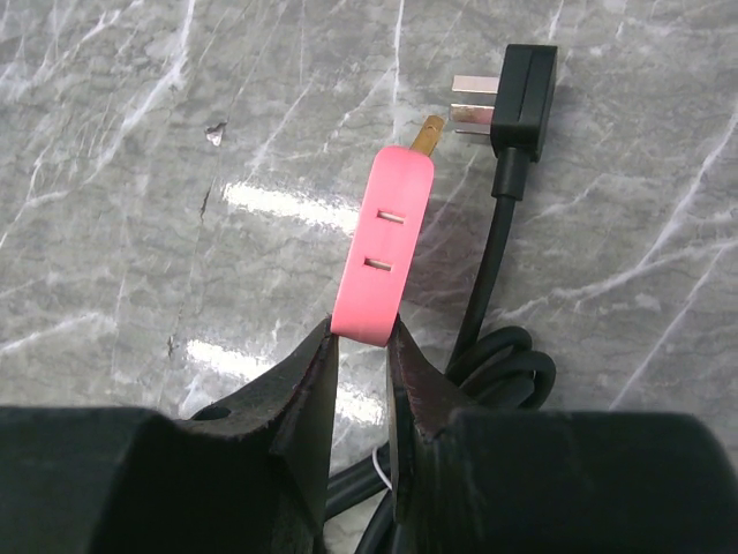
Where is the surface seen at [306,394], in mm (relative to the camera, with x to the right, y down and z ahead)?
(-14, 23, 87)

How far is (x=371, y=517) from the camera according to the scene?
0.644 ft

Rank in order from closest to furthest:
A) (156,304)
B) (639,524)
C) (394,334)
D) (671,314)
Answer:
(639,524) < (394,334) < (671,314) < (156,304)

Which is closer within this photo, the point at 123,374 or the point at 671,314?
the point at 671,314

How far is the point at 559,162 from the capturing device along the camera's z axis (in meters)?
0.180

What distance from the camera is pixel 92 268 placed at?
236 millimetres

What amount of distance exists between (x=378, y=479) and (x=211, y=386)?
3.56 inches

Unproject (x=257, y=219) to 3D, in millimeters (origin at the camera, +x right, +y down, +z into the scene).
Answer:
(-56, -26, 213)

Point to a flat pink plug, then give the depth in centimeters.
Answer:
(386, 231), 11.8 centimeters

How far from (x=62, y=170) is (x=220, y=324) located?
127 mm

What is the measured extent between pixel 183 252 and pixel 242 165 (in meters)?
0.052

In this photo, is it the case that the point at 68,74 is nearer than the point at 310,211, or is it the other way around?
the point at 310,211

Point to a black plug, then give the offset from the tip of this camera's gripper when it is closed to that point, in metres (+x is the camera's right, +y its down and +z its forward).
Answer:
[521, 97], offset (0.055, -0.079, 0.006)

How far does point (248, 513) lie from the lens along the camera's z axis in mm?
56

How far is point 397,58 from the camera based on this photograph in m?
0.198

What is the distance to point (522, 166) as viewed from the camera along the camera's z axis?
164 mm

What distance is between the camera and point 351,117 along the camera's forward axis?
0.664 ft

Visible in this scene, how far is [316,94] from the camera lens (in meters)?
0.207

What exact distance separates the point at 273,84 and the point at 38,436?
20.7 cm
